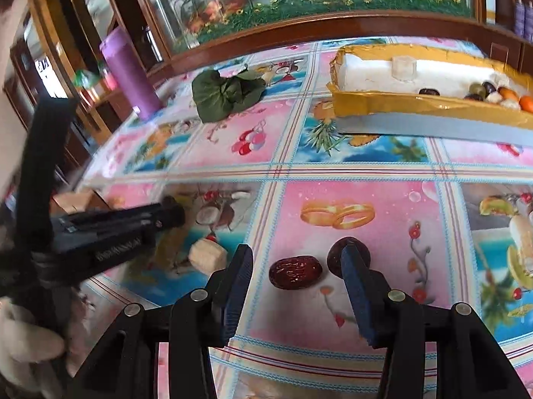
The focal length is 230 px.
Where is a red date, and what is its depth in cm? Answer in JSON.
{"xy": [297, 272], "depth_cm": 13.6}
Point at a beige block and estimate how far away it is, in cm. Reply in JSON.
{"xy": [206, 255], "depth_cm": 14.3}
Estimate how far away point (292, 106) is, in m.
0.289
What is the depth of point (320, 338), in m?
0.117
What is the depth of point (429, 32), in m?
0.814
